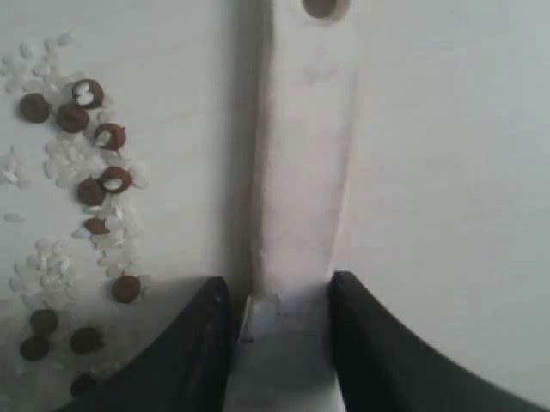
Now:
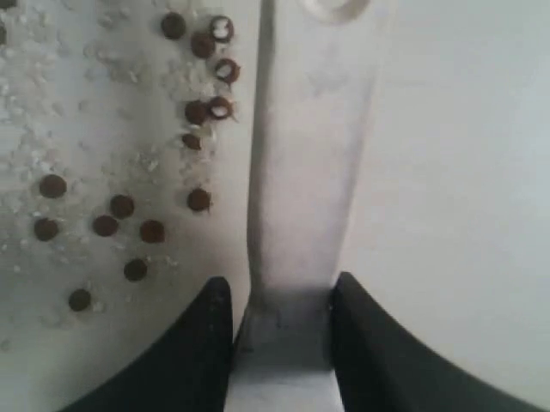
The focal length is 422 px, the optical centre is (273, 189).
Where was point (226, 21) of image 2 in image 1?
[87, 84]
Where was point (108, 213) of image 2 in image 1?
[33, 333]
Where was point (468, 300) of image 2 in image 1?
[478, 311]
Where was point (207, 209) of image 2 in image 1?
[140, 295]
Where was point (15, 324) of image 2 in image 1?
out of view
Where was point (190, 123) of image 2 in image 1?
[88, 206]
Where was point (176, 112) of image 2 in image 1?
[70, 198]
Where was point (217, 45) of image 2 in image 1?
[89, 112]
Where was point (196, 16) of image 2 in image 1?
[56, 90]
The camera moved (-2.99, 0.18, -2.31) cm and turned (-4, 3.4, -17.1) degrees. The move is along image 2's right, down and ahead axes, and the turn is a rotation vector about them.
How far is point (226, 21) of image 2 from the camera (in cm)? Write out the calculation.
In image 1: (87, 84)
Lens distortion: small
With the camera's turn undone = (87, 84) rotated by (4, -3.4, 17.1) degrees = (98, -8)
Disparity in x = 98 - 226 = -128 px
Pixels from centre = 98 - 273 = -175 px
Depth = (focal length * move right - pixels from centre * move ahead) / disparity = (422 * (-2.99) - (-175) * (-2.31)) / (-128) = (-1261.78 - 404.25) / (-128) = -1666.03 / (-128) = 13.0 cm
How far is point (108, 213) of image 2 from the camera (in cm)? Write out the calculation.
In image 1: (33, 333)
Lens distortion: small
With the camera's turn undone = (33, 333) rotated by (4, -3.4, 17.1) degrees = (-26, 224)
Disparity in x = -26 - 108 = -134 px
Pixels from centre = -26 - 273 = -299 px
Depth = (focal length * move right - pixels from centre * move ahead) / disparity = (422 * (-2.99) - (-299) * (-2.31)) / (-134) = (-1261.78 - 690.69) / (-134) = -1952.47 / (-134) = 14.6 cm
